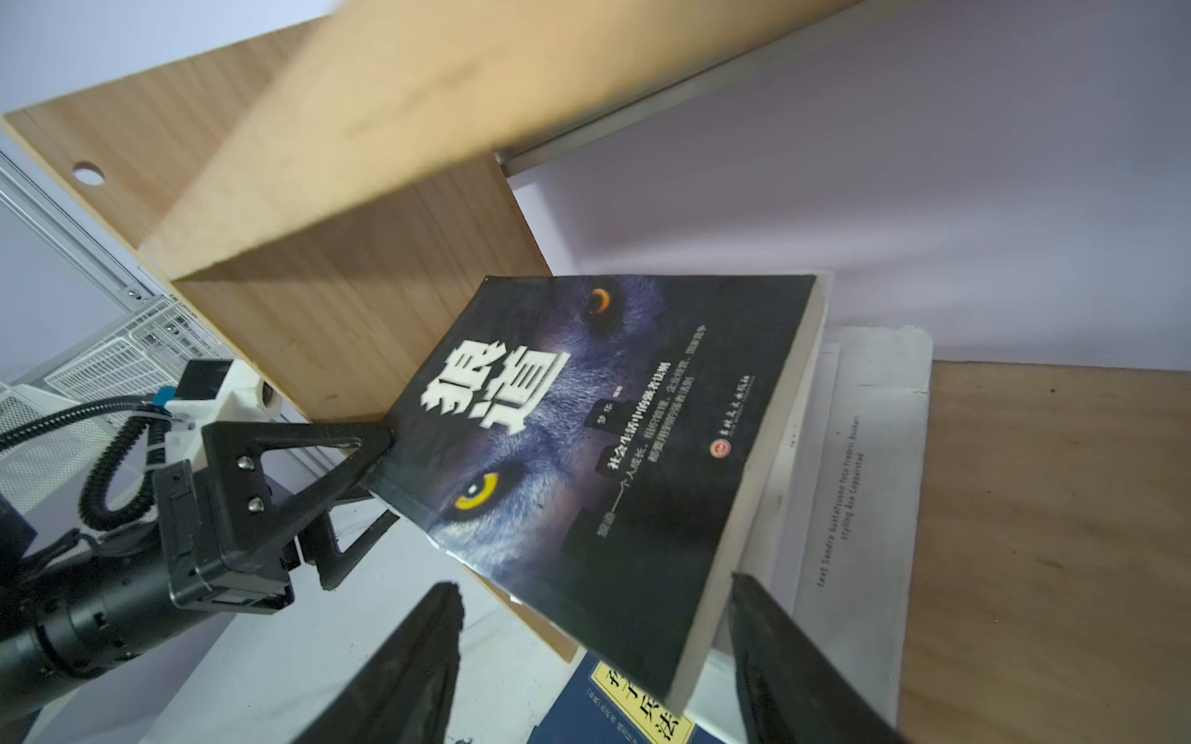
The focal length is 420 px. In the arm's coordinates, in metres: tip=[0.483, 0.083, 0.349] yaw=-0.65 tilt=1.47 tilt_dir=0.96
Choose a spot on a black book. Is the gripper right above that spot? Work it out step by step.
Black book: pixel (589, 416)
Spot straight below the gripper: (636, 672)
Error right in the picture ≈ -0.005 m
Error up in the picture ≈ 0.081 m
Picture right, in the arm's axes = (cos(yaw), sin(yaw)) = (cos(-0.65), sin(-0.65)) = (0.796, -0.605)
Picture up, in the arm's axes = (-sin(yaw), cos(yaw)) = (0.605, 0.796)
Move = error right × picture right + error up × picture up = -0.005 × (0.796, -0.605) + 0.081 × (0.605, 0.796) = (0.045, 0.068) m
New position = tip + move = (0.483, 0.083) + (0.045, 0.068) = (0.528, 0.151) m
Distance to move = √(0.045² + 0.068²) = 0.082 m
Lined up (within 0.02 m)? 0.082 ≥ 0.02, so no
